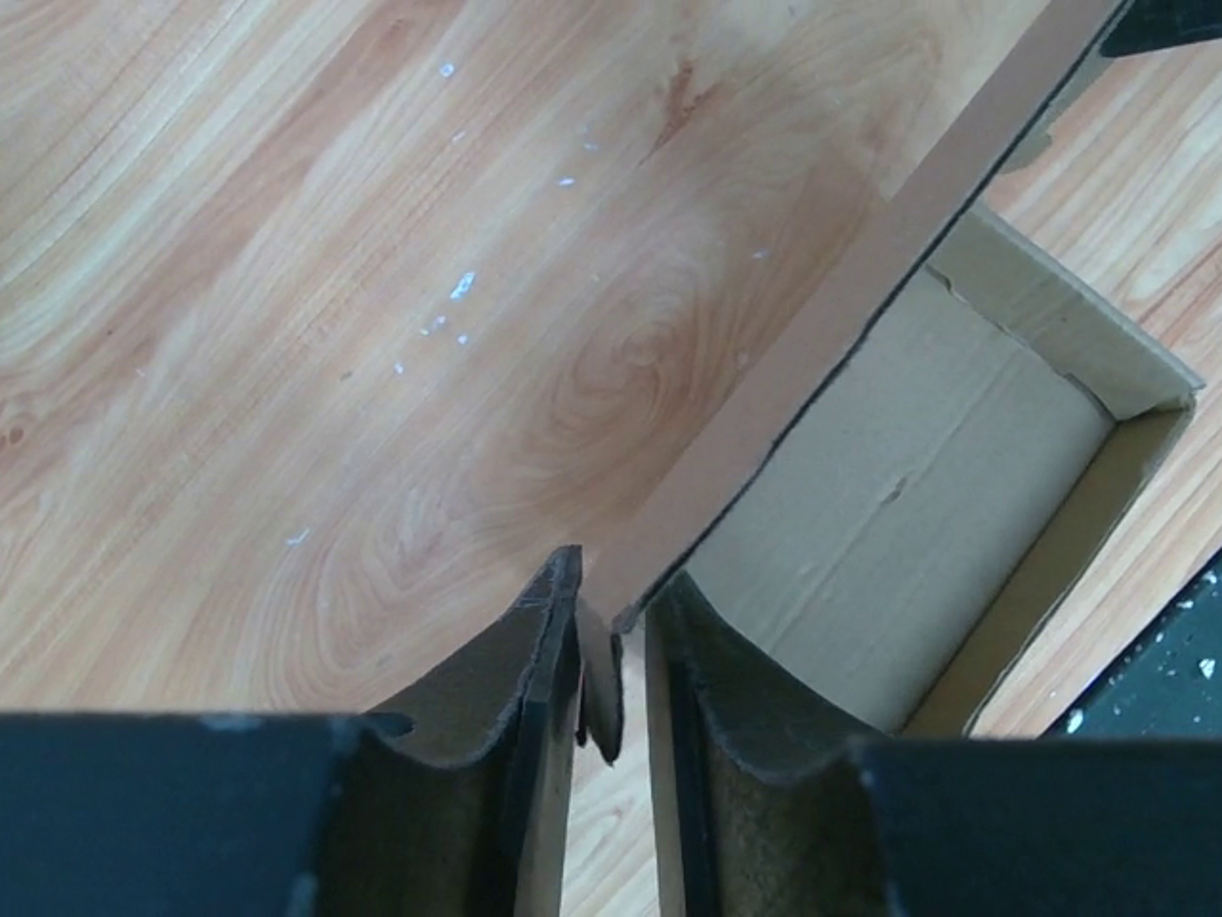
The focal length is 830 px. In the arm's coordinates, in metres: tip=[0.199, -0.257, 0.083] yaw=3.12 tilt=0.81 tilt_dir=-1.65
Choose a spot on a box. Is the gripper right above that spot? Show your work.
Box: pixel (900, 549)
Spot straight below the gripper: (595, 508)
Error right in the image ≈ 0.084 m
Error up in the image ≈ -0.011 m
Image right, in the arm's axes = (cos(yaw), sin(yaw)) = (cos(3.12), sin(3.12)) = (-1.000, 0.022)
Image up, in the arm's axes = (-sin(yaw), cos(yaw)) = (-0.022, -1.000)
Move = error right * image right + error up * image up = 0.084 * (-1.000, 0.022) + (-0.011) * (-0.022, -1.000) = (-0.084, 0.013) m
Goal = tip + move = (0.199, -0.257) + (-0.084, 0.013) = (0.115, -0.244) m
Distance to move = sqrt((-0.084)^2 + 0.013^2) = 0.085 m
Lined up (within 0.02 m)? 0.085 >= 0.02, so no
